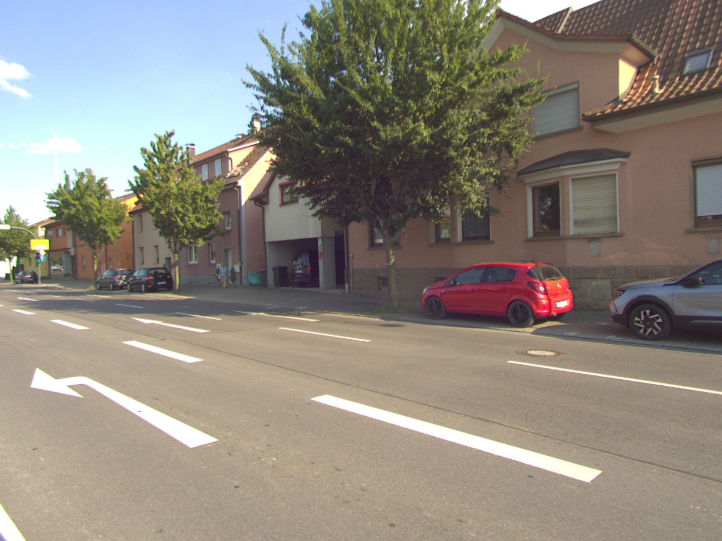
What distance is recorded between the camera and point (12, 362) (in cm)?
825

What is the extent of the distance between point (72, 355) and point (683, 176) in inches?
538

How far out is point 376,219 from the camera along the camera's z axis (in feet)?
48.2

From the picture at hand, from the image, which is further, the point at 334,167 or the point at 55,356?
the point at 334,167

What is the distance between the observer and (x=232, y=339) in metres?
10.6

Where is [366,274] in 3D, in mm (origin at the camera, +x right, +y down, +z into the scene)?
(245, 150, 20170)

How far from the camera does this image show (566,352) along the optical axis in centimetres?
868

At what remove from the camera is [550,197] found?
54.4 ft

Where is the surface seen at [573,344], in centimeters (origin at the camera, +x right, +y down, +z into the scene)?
(414, 140, 964)

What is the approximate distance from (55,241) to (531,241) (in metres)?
62.1

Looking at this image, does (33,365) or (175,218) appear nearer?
(33,365)

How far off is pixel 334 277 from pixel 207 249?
40.6ft

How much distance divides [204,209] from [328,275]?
27.1ft

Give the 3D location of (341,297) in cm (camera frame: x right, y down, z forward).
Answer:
(-83, 112, 2134)

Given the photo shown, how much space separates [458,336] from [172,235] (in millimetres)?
20607

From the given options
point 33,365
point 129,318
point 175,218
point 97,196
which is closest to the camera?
point 33,365

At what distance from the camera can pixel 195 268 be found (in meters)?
33.4

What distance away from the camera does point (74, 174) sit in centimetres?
3493

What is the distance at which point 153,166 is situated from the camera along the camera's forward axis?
26.6 metres

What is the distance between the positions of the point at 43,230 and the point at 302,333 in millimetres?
68466

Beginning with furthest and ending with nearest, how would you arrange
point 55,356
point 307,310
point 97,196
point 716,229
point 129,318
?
point 97,196 > point 307,310 > point 129,318 > point 716,229 > point 55,356

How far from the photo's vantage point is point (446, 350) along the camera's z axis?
29.8 feet

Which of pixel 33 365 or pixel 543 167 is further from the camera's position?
pixel 543 167
